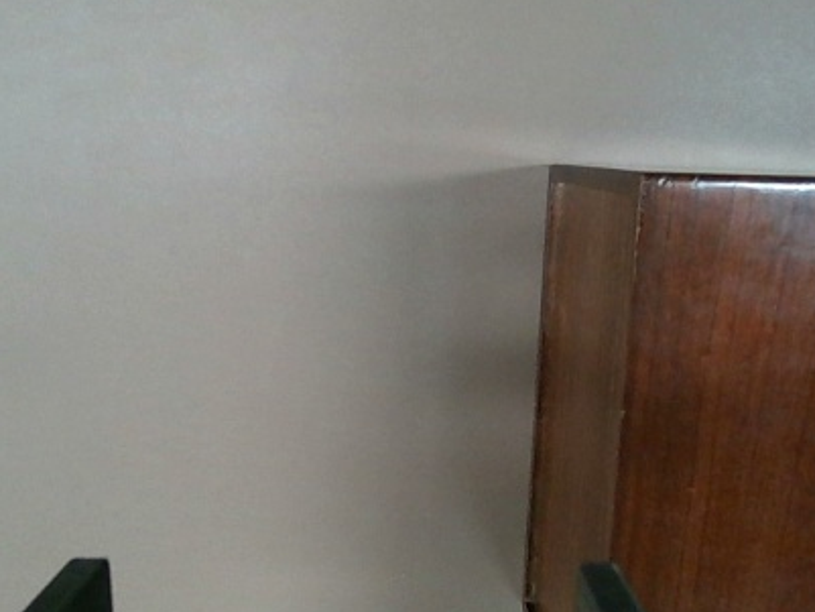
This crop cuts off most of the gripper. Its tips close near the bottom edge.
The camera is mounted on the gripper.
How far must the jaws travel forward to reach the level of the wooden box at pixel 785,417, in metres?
0.211m.
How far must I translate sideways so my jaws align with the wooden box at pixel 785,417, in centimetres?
Right 19.8cm.
